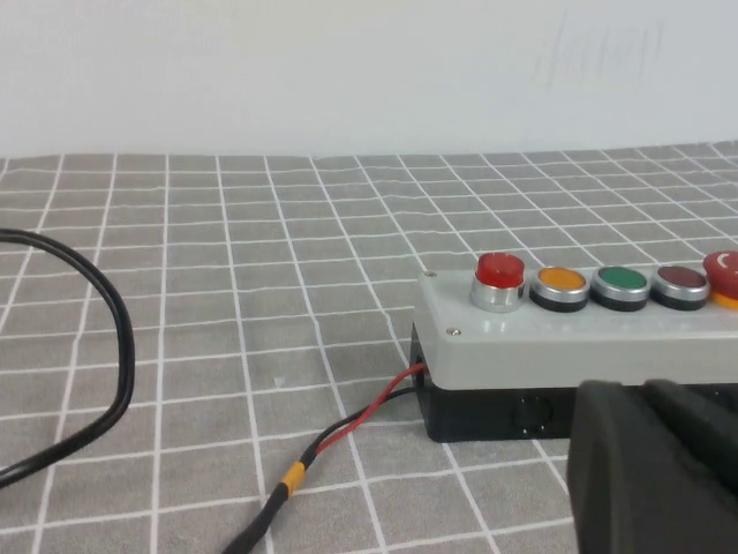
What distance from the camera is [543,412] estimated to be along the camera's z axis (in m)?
0.366

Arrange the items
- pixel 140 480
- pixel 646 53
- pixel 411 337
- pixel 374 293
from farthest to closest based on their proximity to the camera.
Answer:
pixel 646 53 → pixel 374 293 → pixel 411 337 → pixel 140 480

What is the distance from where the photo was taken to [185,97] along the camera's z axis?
711 mm

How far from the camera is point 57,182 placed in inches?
26.28

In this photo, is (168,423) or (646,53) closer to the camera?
(168,423)

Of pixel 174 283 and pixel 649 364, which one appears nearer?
pixel 649 364

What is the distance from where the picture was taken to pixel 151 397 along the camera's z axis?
1.294 ft

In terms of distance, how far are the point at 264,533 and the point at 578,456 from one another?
23.3 centimetres

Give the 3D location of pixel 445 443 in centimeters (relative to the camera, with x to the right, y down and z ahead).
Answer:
(4.4, 8.3, 36.9)

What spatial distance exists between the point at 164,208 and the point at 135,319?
0.187m

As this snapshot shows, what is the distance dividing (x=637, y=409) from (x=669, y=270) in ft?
1.005

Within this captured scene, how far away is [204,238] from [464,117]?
0.353 metres

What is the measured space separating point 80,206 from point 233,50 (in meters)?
0.217

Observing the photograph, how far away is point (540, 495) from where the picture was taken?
13.41 inches

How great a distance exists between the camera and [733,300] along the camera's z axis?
372 millimetres

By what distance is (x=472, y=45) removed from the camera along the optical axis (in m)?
0.743

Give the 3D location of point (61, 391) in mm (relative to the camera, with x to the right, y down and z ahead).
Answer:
(-170, 60, 398)

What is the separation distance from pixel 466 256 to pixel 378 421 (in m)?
0.223

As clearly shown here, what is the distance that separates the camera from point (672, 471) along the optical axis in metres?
0.085

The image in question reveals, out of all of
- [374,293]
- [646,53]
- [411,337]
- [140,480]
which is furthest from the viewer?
[646,53]

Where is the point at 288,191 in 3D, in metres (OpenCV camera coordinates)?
(-0.070, -0.092, 0.676)

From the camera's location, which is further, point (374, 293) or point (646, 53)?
point (646, 53)

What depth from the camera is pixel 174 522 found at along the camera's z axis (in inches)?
12.51
